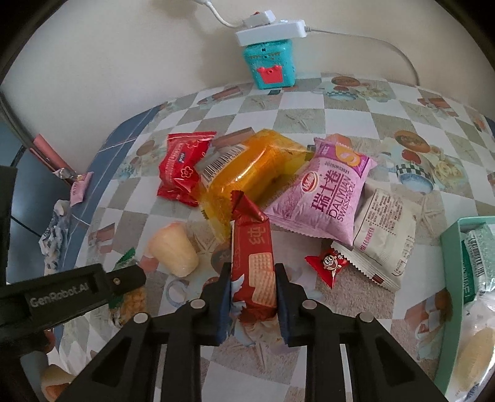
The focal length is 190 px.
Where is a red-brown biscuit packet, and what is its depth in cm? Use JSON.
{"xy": [252, 247], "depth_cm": 11.3}
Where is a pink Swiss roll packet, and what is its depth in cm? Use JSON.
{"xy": [325, 198], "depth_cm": 11.7}
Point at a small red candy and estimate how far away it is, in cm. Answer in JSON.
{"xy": [328, 263], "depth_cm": 11.9}
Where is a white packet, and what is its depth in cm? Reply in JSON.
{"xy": [384, 229], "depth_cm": 11.5}
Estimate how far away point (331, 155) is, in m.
0.14
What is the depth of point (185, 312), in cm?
7.0
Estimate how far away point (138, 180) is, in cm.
26.8
